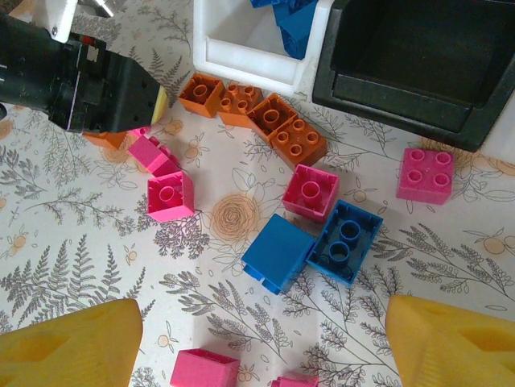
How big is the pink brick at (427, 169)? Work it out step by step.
Physical size ≈ 3.6 cm
Edges: (422, 202), (430, 151)
Size in pixels = √((430 - 422)² + (202 - 151)²) = 52 px
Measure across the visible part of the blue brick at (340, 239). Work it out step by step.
Physical size ≈ 3.2 cm
Edges: (322, 230), (366, 252)
Size in pixels = √((366 - 322)² + (252 - 230)²) = 49 px
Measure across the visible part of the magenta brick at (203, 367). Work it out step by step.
Physical size ≈ 4.1 cm
Edges: (174, 367), (238, 367)
Size in pixels = 238 - 174 = 64 px
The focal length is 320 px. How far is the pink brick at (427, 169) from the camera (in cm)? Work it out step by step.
Depth = focal length × physical size / size in pixels = 320 × 3.6 / 52 = 22.2 cm
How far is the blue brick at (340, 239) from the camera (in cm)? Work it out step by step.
Depth = focal length × physical size / size in pixels = 320 × 3.2 / 49 = 20.9 cm
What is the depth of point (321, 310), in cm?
21.0
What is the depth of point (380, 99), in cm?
22.1
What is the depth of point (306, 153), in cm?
23.8
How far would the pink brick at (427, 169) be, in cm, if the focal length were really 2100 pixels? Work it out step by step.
Depth = focal length × physical size / size in pixels = 2100 × 3.6 / 52 = 145.4 cm
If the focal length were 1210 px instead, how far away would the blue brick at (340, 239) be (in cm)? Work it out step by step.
Depth = focal length × physical size / size in pixels = 1210 × 3.2 / 49 = 79.0 cm
